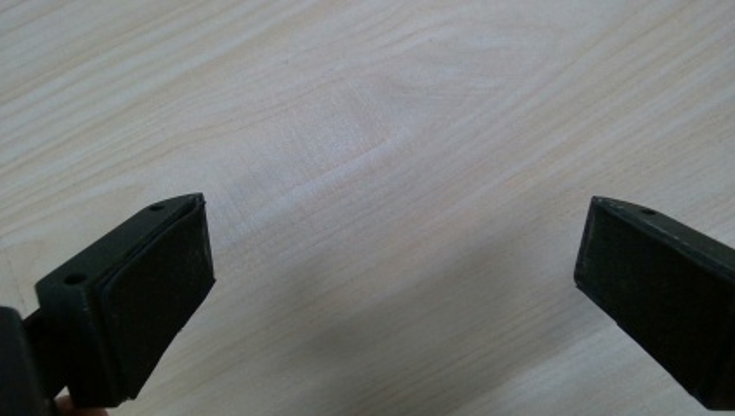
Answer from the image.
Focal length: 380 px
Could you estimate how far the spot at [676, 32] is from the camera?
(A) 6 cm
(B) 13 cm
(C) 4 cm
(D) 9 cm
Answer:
B
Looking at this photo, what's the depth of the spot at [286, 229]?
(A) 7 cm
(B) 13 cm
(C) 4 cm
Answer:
B
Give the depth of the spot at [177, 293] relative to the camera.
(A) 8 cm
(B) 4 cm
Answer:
A
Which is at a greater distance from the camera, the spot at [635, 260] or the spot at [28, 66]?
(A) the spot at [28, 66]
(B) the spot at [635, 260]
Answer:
A
